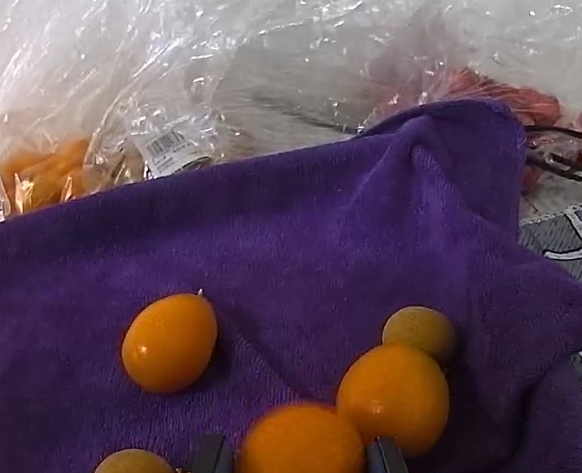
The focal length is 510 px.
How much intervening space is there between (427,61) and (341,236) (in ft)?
0.366

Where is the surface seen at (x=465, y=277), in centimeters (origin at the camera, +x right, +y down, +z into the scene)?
(6.1, 1.3, 17.3)

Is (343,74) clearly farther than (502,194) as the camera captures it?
Yes

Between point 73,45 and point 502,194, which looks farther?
point 73,45

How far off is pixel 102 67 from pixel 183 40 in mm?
85

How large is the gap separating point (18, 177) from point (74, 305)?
0.134 metres

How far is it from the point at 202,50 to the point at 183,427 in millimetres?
202

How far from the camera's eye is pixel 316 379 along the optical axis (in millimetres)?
174

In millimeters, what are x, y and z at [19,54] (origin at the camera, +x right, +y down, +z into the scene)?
(-195, -140, 318)

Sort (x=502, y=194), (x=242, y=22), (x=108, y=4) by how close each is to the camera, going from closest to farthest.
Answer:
(x=502, y=194), (x=242, y=22), (x=108, y=4)

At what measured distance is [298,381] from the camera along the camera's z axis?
17.4 centimetres

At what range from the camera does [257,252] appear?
0.243m

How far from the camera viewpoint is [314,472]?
9.7cm

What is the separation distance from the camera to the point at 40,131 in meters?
0.329

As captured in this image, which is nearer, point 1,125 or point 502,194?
point 502,194

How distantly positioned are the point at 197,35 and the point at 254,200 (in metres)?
0.106

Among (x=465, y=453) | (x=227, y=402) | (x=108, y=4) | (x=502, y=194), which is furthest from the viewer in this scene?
(x=108, y=4)

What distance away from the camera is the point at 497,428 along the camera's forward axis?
0.132m

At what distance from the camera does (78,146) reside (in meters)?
0.338

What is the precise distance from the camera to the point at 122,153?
0.296 meters

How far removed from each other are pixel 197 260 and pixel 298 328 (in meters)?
0.072

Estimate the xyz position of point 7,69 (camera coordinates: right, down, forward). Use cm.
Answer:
(-20.5, -13.1, 32.0)

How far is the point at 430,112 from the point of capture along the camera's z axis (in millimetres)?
256
